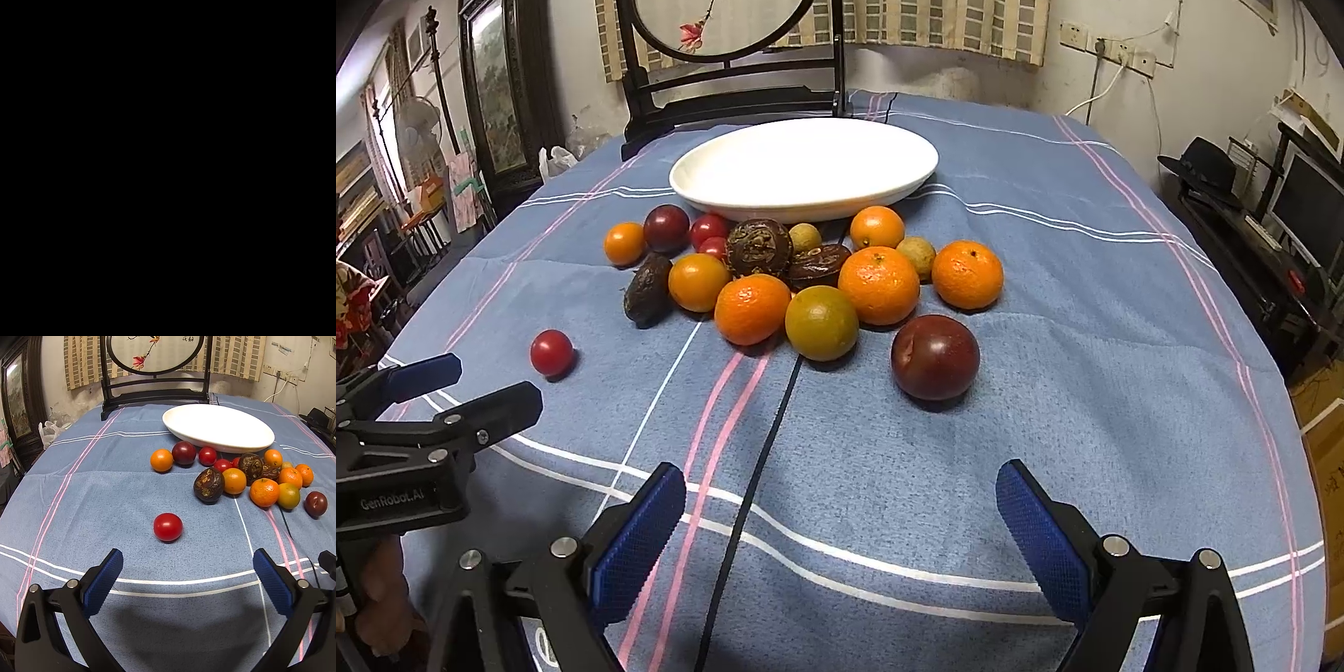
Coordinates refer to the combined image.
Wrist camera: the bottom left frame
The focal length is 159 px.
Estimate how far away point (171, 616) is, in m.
0.12
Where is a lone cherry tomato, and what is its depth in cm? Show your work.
Pixel: (168, 527)
Endpoints: (153, 527), (183, 527)
Size in pixels = 183 - 153 = 30 px
Real size ≈ 3.1 cm
Depth = focal length · real size / size in pixels = 159 · 3.1 / 30 = 16.4 cm
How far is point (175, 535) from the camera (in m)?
0.16
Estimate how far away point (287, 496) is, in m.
0.19
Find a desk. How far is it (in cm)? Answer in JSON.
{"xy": [86, 496], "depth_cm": 20.6}
